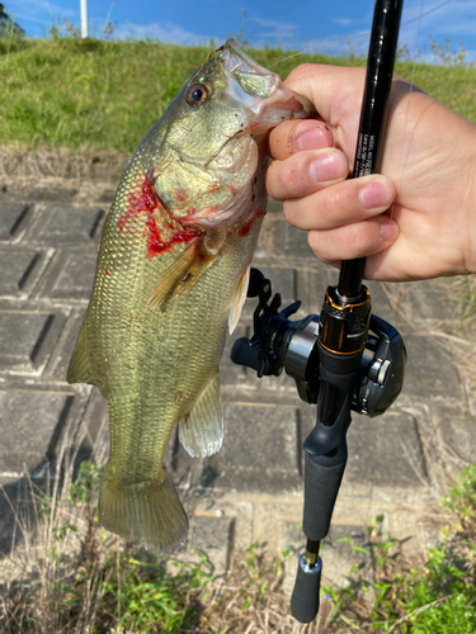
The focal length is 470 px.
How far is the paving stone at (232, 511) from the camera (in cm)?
232.7
